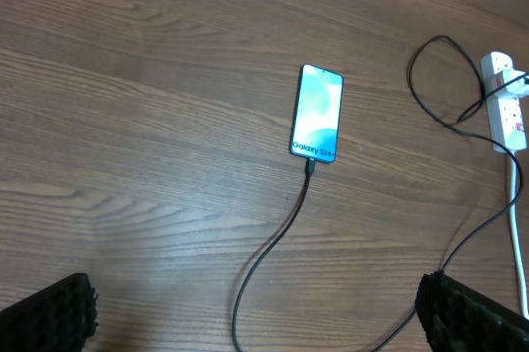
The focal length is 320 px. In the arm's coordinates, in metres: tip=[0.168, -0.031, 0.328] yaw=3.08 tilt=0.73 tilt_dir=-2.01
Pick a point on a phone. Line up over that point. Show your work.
Phone: pixel (314, 133)
Spot straight below the gripper: (165, 257)
Error right in the picture ≈ 0.213 m
Error up in the picture ≈ 0.188 m
Picture right, in the arm's axes = (cos(yaw), sin(yaw)) = (cos(3.08), sin(3.08)) = (-0.998, 0.062)
Picture up, in the arm's axes = (-sin(yaw), cos(yaw)) = (-0.062, -0.998)
Move = error right × picture right + error up × picture up = 0.213 × (-0.998, 0.062) + 0.188 × (-0.062, -0.998) = (-0.224, -0.174) m
Target = tip + move = (0.168, -0.031) + (-0.224, -0.174) = (-0.056, -0.205) m
Distance to move = √((-0.224)² + (-0.174)²) = 0.284 m
Lined up to begin with (within 0.02 m)? 0.284 ≥ 0.02, so no
